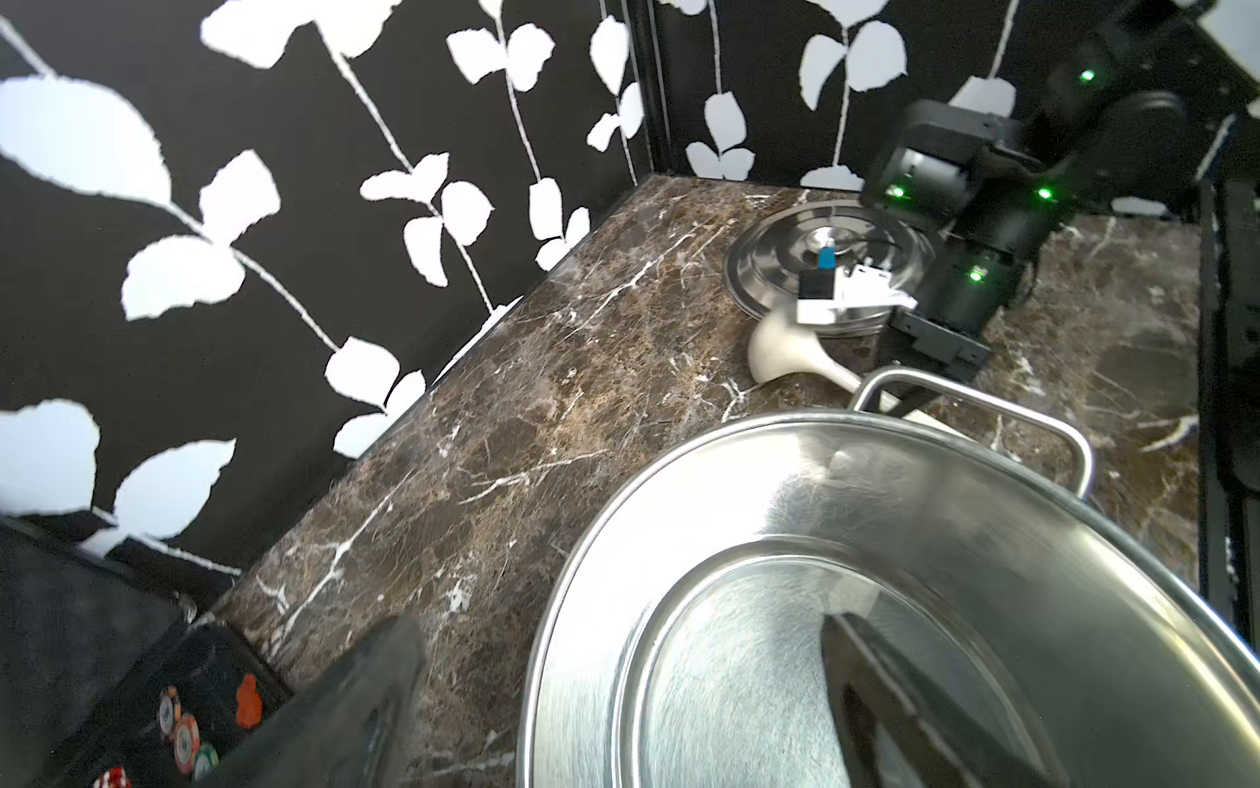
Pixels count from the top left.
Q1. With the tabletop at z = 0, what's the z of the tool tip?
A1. approx. 27.6 cm

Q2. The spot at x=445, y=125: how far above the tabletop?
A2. approx. 23.3 cm

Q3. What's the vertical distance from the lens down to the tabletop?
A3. approx. 37.7 cm

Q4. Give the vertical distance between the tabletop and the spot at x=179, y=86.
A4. approx. 35.5 cm

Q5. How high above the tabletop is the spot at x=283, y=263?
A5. approx. 20.7 cm

